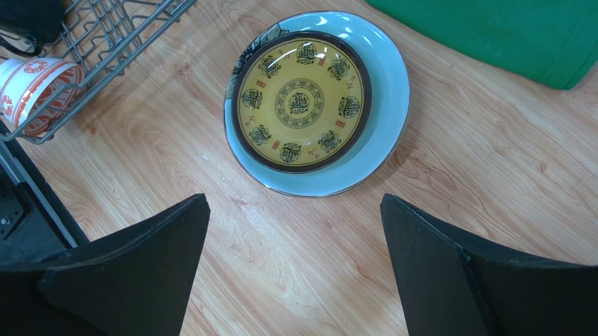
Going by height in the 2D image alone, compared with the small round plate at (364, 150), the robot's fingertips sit lower.
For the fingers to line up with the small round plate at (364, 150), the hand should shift 0.068m to the right.
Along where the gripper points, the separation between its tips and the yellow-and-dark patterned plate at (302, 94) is 0.185m.
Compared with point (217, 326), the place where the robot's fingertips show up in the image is higher.
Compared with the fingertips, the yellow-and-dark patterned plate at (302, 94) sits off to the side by 0.007m to the right.
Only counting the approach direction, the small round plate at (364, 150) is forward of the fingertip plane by 0.118m.
